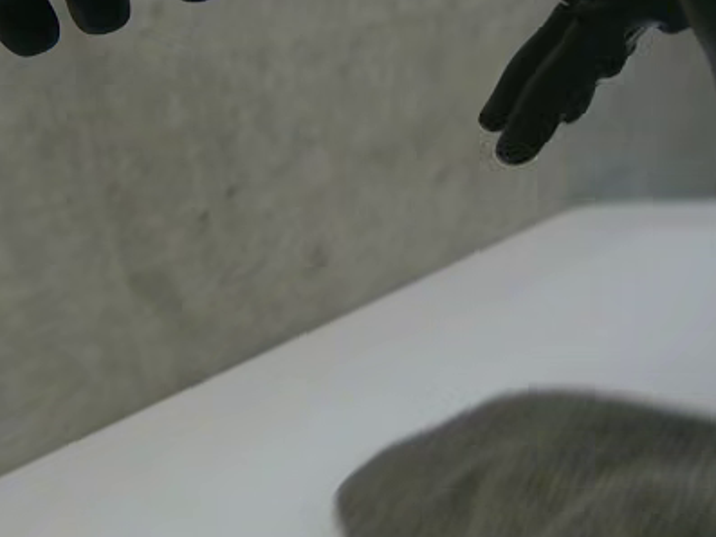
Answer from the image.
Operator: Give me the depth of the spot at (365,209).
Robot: approximately 31.7 inches
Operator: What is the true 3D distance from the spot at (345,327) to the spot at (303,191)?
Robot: approximately 5.9 inches
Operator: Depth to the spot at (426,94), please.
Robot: approximately 33.5 inches
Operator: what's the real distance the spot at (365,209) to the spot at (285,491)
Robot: approximately 15.9 inches
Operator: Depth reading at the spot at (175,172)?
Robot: approximately 26.2 inches
